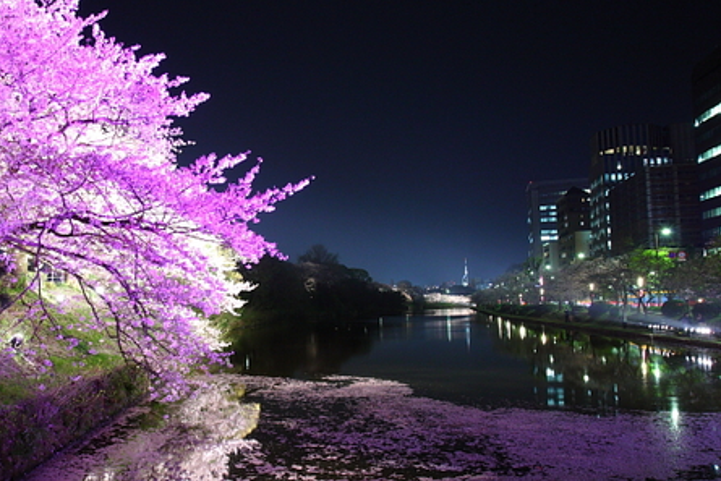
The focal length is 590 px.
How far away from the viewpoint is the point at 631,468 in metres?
9.55

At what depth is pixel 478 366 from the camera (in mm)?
23868

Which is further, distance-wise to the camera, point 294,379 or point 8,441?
point 294,379

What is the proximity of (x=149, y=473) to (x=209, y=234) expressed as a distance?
3910mm

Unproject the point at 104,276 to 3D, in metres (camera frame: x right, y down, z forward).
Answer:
(-4.59, 0.63, 10.06)

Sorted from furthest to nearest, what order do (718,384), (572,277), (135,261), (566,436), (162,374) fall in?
(572,277)
(718,384)
(566,436)
(162,374)
(135,261)

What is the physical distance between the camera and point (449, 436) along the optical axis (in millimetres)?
11686

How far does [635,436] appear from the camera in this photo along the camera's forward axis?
38.5 ft

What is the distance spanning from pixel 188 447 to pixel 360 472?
3.36 m

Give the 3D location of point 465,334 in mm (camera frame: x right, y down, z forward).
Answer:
(7617, 7043, 44827)

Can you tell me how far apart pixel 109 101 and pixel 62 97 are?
1.33 metres

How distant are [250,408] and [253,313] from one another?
132ft

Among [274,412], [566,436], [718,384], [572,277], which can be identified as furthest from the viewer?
[572,277]

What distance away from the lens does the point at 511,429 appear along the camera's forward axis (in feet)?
40.4

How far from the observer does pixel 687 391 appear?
17.1 metres

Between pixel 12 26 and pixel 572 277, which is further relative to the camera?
pixel 572 277

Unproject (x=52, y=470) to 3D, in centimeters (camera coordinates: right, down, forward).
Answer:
(-497, 372, 875)

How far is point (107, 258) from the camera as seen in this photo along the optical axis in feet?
29.3

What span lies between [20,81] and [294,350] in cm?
2489

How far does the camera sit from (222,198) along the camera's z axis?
329 inches

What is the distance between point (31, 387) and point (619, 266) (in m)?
57.4

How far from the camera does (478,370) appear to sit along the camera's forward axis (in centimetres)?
2277

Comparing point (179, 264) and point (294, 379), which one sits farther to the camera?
point (294, 379)
